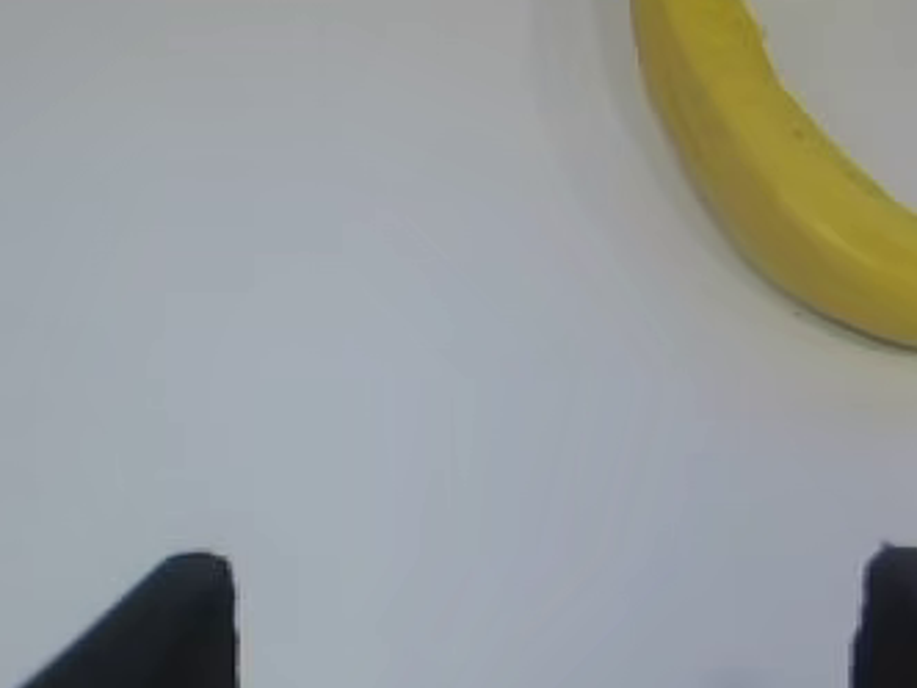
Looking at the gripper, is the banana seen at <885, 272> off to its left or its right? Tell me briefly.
That's right.
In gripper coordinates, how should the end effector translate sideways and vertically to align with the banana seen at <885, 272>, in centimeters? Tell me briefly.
The gripper should go 9.6 cm right and 5.7 cm down.
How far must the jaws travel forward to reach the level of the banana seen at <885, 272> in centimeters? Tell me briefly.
Roughly 25.0 cm.
